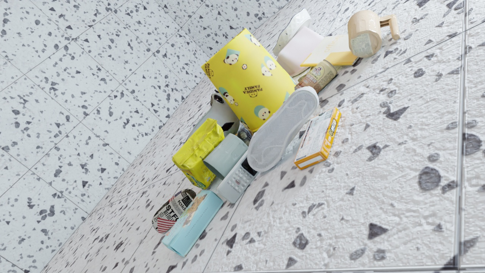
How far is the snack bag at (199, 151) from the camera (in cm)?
100.8
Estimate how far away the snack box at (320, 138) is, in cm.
75.7
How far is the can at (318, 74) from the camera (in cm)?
97.4
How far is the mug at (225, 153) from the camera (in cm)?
91.3
